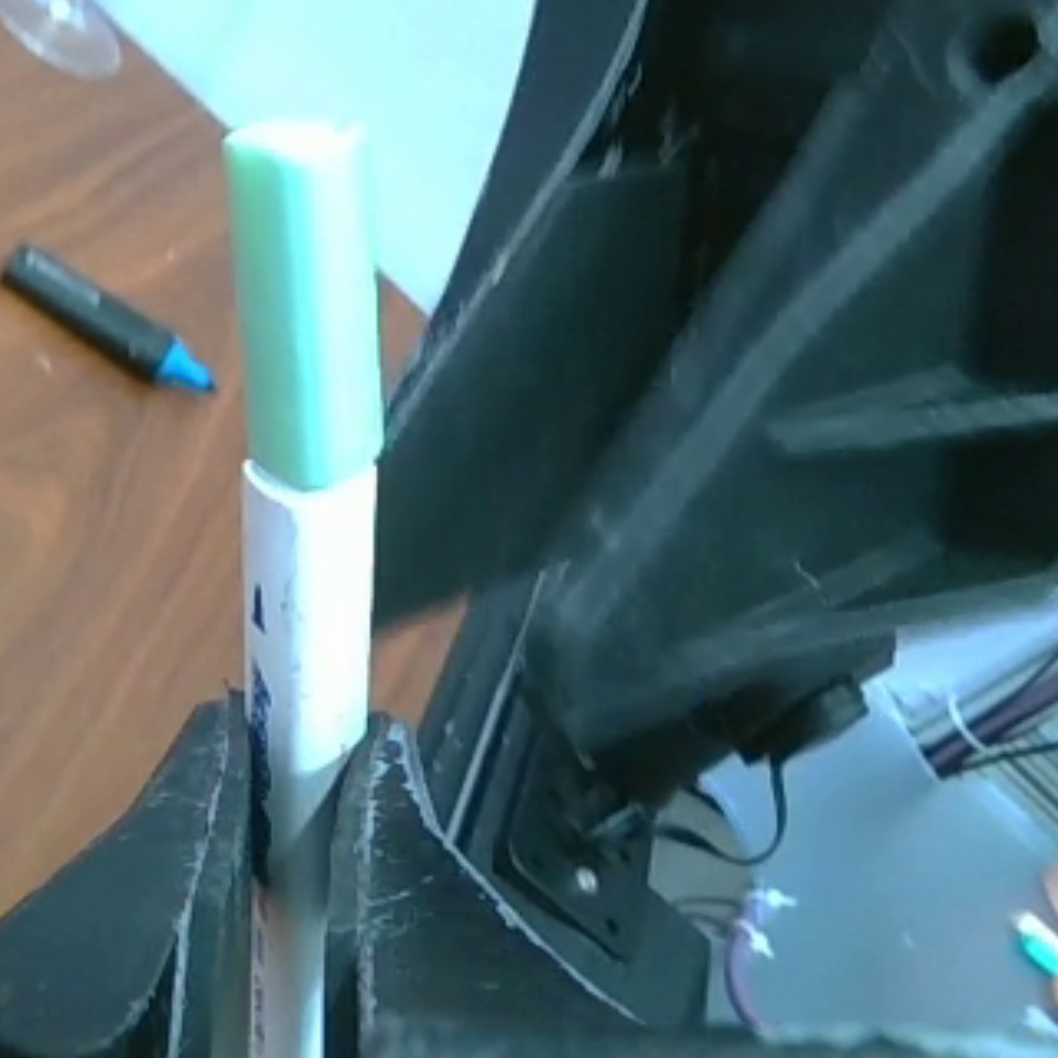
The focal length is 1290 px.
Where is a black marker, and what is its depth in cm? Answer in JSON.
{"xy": [107, 322], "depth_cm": 52.1}
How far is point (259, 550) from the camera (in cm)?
12.1
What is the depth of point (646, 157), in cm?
17.8
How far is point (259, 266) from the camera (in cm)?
10.8
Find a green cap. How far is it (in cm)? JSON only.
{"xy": [299, 186], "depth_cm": 10.3}
